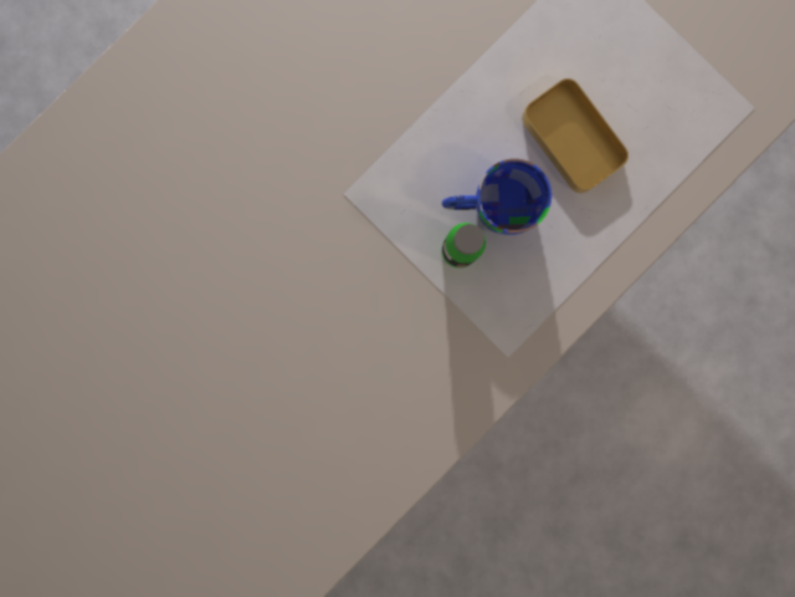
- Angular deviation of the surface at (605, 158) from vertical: 90°
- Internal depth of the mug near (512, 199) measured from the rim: 0.062 m
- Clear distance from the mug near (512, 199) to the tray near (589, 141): 0.039 m
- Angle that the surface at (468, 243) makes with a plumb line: 90°
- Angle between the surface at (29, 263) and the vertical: 90°
